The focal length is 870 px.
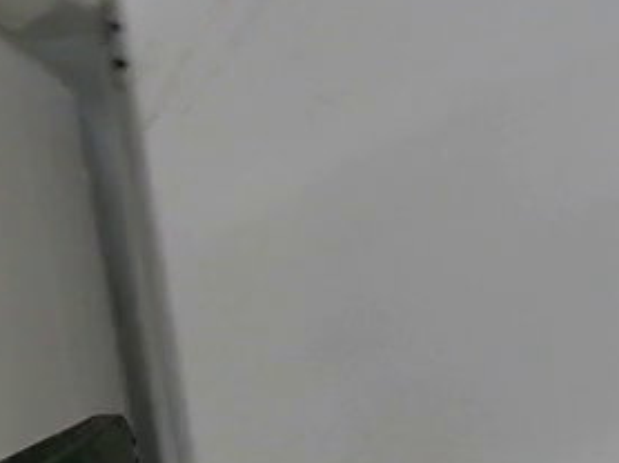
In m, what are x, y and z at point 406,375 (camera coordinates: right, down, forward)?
(0.045, 0.066, 0.396)

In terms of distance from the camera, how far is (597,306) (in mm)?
353

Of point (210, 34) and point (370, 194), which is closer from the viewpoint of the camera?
point (370, 194)

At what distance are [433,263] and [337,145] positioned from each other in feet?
0.29

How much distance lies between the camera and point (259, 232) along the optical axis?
47.0cm

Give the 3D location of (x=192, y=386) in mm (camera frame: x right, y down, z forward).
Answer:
(-62, 83, 469)

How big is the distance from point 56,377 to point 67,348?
0.02m

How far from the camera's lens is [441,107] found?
42.5 cm

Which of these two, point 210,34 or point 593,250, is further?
point 210,34

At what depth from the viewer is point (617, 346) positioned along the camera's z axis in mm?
343

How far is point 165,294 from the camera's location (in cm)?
49.8

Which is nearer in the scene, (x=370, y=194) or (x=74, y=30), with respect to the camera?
(x=370, y=194)

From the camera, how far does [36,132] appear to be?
622mm

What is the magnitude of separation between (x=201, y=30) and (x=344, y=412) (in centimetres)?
25.1

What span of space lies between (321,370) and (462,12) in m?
0.19

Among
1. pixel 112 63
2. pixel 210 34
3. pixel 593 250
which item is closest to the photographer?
pixel 593 250

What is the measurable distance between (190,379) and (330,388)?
0.09m

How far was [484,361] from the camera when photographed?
375 mm

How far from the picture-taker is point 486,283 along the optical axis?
38.5 centimetres

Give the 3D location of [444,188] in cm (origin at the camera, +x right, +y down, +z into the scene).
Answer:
(6.4, -2.0, 41.2)

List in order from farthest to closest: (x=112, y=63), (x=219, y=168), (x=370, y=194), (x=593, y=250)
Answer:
(x=112, y=63) > (x=219, y=168) > (x=370, y=194) > (x=593, y=250)

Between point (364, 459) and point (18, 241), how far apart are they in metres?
0.28

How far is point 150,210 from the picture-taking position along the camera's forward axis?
1.718 feet
